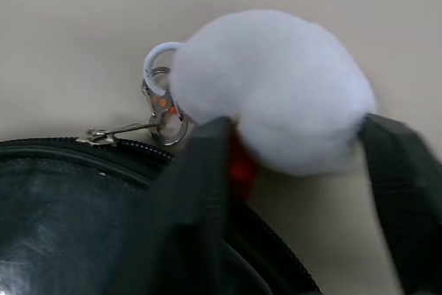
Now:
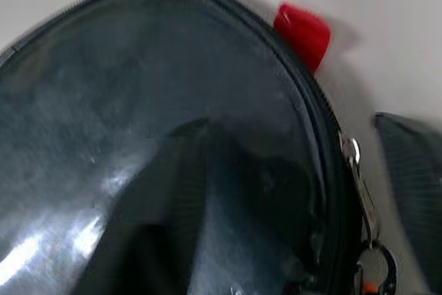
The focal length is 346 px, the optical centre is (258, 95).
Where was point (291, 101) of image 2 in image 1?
moved
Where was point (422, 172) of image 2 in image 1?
on the gripper
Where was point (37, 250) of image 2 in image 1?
out of view
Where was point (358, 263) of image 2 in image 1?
on the gripper
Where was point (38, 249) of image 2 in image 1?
out of view
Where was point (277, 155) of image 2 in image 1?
moved
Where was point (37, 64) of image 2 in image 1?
out of view
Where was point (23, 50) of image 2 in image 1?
out of view
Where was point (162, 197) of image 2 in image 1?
on the gripper
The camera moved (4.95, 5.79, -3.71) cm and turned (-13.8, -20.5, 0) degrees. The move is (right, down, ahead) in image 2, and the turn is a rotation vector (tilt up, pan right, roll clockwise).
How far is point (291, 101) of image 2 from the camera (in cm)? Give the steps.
Match in image 1: it moved, so can't triangulate
Estimated depth: about 10.3 cm
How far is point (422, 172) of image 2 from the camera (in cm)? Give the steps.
Match in image 1: it moves with the camera, so can't triangulate
Estimated depth: about 7.6 cm
